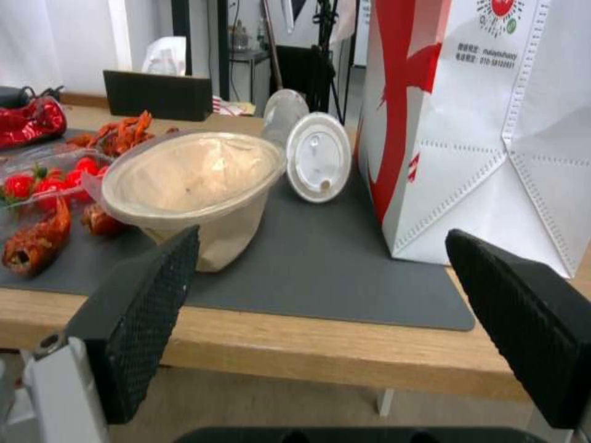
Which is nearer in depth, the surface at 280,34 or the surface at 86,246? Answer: surface at 86,246
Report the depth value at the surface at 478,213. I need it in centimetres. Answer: 30.0
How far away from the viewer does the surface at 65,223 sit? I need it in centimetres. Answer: 29.6
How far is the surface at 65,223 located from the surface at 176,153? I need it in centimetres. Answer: 12.0
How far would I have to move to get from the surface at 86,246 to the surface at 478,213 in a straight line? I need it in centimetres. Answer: 39.4
